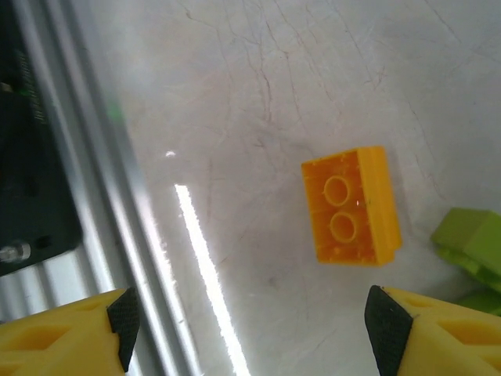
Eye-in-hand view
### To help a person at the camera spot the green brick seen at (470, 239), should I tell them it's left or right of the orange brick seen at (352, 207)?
Right.

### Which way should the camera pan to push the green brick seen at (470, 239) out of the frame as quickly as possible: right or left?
Left.

